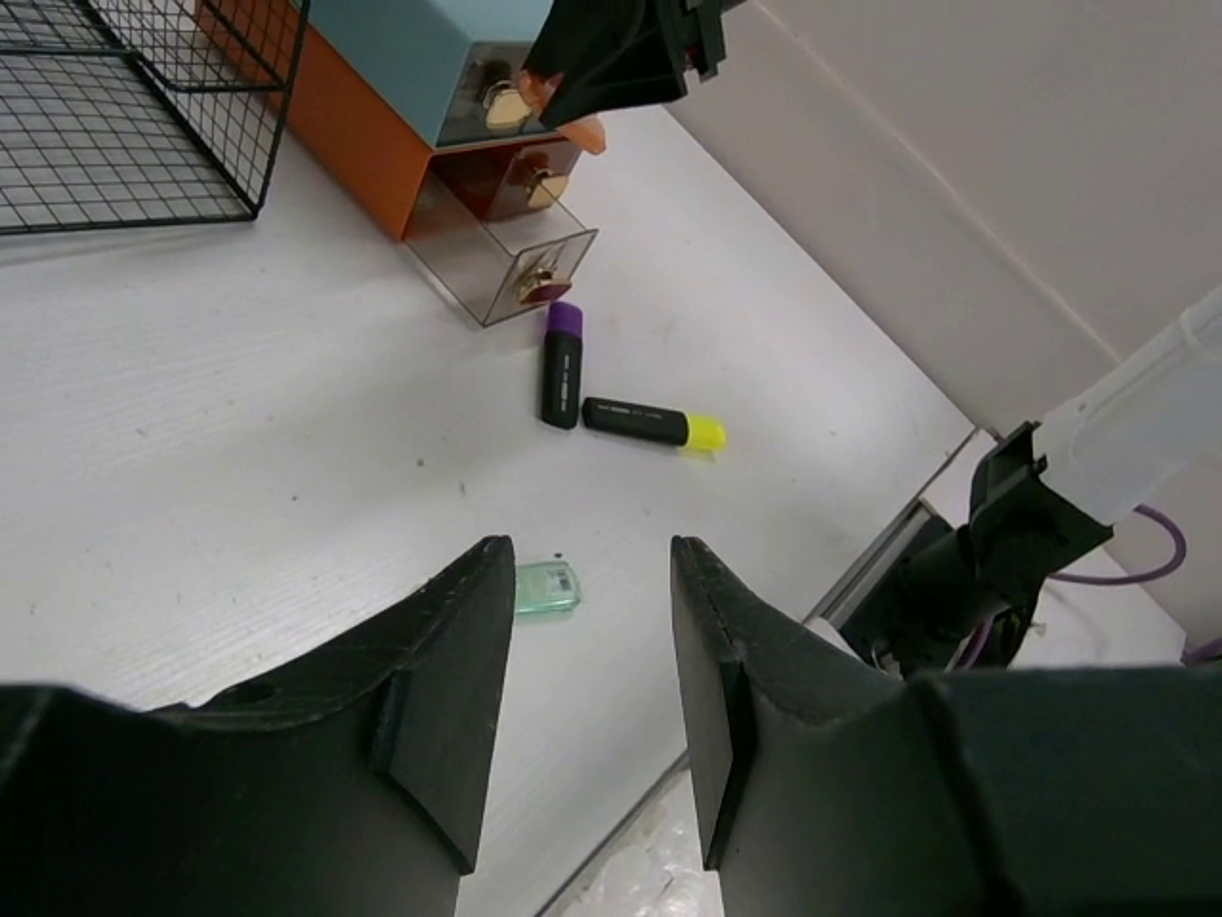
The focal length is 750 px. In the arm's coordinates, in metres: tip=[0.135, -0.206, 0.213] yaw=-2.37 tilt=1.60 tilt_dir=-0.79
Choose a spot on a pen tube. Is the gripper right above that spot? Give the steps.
Pen tube: at (655, 425)
Going straight down, the gripper lands at: (355, 827)
Gap right in the image ≈ 0.137 m
Gap up in the image ≈ 0.264 m
Image right, in the arm's axes = (cos(yaw), sin(yaw)) = (cos(-2.37), sin(-2.37)) = (-0.717, -0.697)
Image up, in the arm's axes = (-sin(yaw), cos(yaw)) = (0.697, -0.717)
Move = gap right · image right + gap up · image up = 0.137 · (-0.717, -0.697) + 0.264 · (0.697, -0.717) = (0.086, -0.285) m
Target = tip + move = (0.135, -0.206) + (0.086, -0.285) = (0.221, -0.491) m
Distance to move = √(0.086² + (-0.285)²) = 0.298 m
Lined up (within 0.02 m)? 0.298 ≥ 0.02, so no
